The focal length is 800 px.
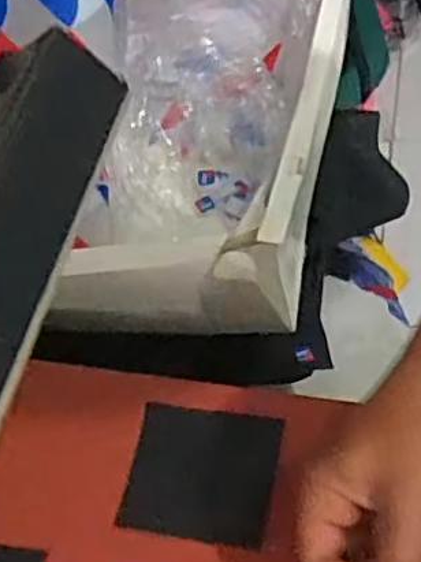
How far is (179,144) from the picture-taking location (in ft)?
2.568

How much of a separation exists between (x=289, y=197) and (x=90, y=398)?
20.8 cm

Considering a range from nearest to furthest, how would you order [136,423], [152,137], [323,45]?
[136,423] < [323,45] < [152,137]

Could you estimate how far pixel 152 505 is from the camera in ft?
1.748

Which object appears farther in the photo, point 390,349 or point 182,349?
point 390,349

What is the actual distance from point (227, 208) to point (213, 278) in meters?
0.175

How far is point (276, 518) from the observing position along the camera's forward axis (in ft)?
1.675

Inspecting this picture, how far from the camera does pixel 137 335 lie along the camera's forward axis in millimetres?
717

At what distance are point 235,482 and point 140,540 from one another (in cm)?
7.3

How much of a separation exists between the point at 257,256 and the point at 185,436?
0.140 meters

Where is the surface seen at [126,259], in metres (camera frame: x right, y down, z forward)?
(-0.062, -0.016, 0.607)

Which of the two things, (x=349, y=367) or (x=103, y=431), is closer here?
(x=103, y=431)

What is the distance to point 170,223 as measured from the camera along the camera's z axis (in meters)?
0.711

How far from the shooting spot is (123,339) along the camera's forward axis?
717mm

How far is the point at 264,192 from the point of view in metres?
0.625

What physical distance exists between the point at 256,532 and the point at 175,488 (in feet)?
0.204

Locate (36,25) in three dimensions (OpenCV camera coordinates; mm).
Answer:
(-144, -211, 691)

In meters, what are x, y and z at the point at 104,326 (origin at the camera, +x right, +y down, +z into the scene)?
(-0.091, 0.039, 0.701)

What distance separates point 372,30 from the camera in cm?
153.7

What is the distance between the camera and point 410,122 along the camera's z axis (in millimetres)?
1546

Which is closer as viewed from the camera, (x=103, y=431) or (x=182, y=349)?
(x=103, y=431)

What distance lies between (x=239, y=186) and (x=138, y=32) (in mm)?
232

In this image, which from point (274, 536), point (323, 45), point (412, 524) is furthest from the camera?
point (323, 45)
